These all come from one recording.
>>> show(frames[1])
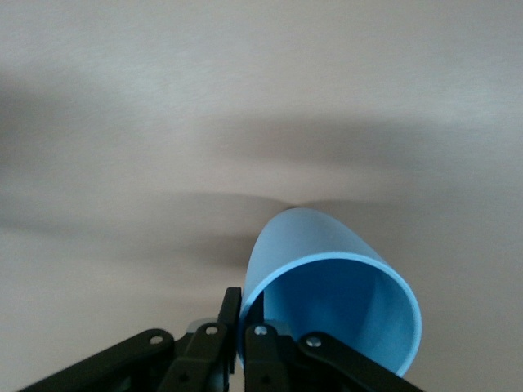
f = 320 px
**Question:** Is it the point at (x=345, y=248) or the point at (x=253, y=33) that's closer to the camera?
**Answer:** the point at (x=345, y=248)

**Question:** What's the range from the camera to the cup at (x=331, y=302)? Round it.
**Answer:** roughly 8 in

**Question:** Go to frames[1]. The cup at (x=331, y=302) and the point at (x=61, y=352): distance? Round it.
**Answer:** roughly 9 in

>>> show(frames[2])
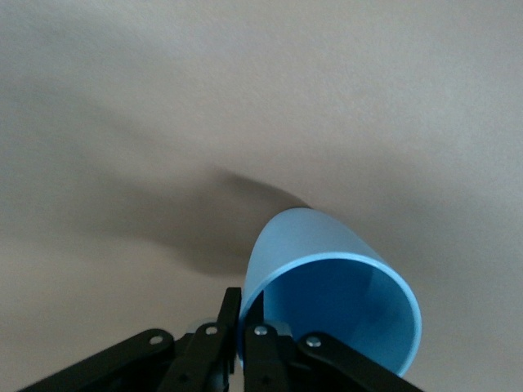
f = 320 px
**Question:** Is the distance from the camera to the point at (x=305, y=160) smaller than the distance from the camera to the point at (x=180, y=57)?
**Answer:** nope

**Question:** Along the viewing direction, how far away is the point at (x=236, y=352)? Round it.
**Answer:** roughly 5 in

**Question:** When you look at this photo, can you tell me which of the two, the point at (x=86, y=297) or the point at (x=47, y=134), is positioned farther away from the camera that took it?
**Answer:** the point at (x=86, y=297)

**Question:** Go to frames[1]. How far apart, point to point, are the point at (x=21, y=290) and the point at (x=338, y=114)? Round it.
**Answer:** roughly 11 in

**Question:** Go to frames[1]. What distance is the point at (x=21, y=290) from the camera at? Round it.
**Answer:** roughly 10 in

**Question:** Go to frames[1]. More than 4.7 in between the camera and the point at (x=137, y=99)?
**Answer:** yep

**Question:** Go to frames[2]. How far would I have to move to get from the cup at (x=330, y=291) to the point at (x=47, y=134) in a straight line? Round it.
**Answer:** roughly 8 in

